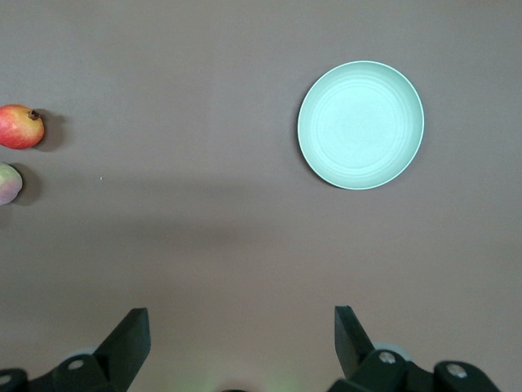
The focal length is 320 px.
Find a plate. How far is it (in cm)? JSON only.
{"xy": [361, 114], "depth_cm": 57.5}
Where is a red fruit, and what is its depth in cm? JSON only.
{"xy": [22, 131], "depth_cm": 54.3}
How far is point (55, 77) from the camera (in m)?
0.58
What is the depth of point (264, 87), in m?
0.57
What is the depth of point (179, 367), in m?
0.68
